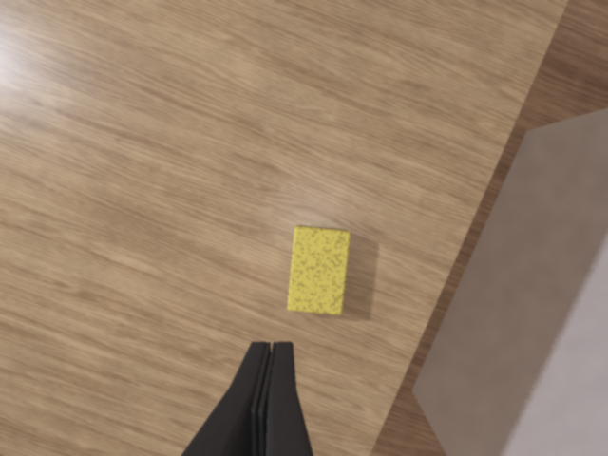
Prompt: What is the distance between the camera and pixel (x=372, y=9) (inches)? Number only.
Response: 14.9

Prompt: From the tips of the fingers, how far is it to the sponge at (x=318, y=270) (inches)? Number only.
Response: 10.3

Prompt: Sideways distance, fingertips to pixel (x=336, y=99) (inches)? Number only. Positive means right.
Response: +1.9

Prompt: Work out how the tool tip must move in its own frame to touch pixel (x=269, y=184). (Unit: inches) Number only. Positive means right and down and forward.
Response: (-1.3, -2.6, +11.3)

Prompt: how far to strafe and how far to raise or lower to aim at pixel (x=372, y=9)
(Unit: inches) Number only. Count right and down as positive.
Response: (+3.5, -10.3)

Prompt: Robot self-check: advance 20 inches in gripper direction; still short of pixel (x=336, y=99)? (Y/N)
Response: N.

Prompt: how about pixel (x=336, y=99), up or down from the gripper axis in the gripper cam?
Response: up

